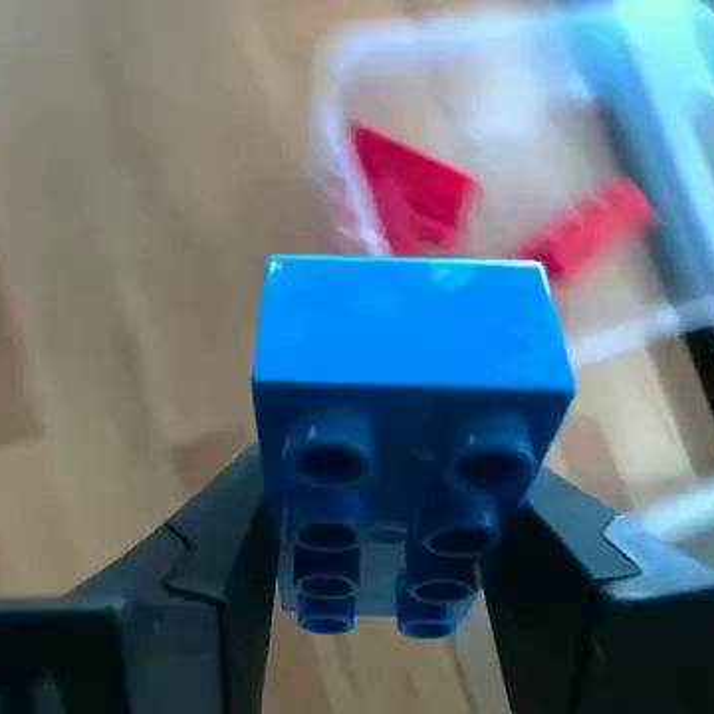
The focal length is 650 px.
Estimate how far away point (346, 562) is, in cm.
9.0
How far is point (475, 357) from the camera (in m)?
0.067
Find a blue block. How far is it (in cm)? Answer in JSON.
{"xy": [411, 373], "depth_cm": 6.5}
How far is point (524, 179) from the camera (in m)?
0.339
